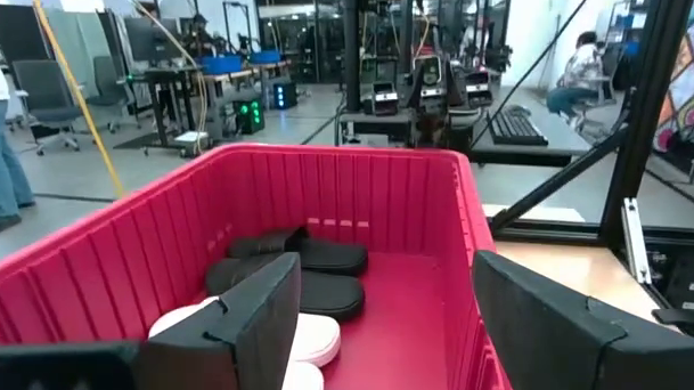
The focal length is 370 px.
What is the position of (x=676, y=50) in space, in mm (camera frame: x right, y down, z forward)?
(507, -222, 556)

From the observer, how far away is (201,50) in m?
4.320

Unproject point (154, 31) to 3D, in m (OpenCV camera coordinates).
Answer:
(-1.969, -1.674, 3.789)

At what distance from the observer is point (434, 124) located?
61.4cm

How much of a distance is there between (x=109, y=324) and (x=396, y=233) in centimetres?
45.8

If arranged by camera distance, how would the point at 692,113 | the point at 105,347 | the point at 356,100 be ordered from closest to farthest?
the point at 105,347, the point at 356,100, the point at 692,113

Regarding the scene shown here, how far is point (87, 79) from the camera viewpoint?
4709 millimetres

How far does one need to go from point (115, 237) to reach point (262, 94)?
529.2 centimetres

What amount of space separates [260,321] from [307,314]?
18.17 inches

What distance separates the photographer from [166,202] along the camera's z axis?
522 millimetres

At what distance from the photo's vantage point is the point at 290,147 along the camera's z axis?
0.678 metres

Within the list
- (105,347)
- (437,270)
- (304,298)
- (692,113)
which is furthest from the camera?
(692,113)

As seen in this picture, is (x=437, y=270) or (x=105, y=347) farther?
(x=437, y=270)

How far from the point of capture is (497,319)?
0.090 meters

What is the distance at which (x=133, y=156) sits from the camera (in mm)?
3993

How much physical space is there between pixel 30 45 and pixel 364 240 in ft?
17.206

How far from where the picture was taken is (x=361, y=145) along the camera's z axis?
1.215 m

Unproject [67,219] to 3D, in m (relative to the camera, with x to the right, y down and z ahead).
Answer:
(-2.049, 0.180, 2.713)

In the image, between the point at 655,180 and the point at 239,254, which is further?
the point at 655,180

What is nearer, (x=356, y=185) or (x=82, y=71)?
(x=356, y=185)

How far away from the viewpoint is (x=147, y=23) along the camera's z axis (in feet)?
12.309

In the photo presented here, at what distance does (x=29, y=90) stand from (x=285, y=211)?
492.6cm

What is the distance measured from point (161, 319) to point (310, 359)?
22.2cm
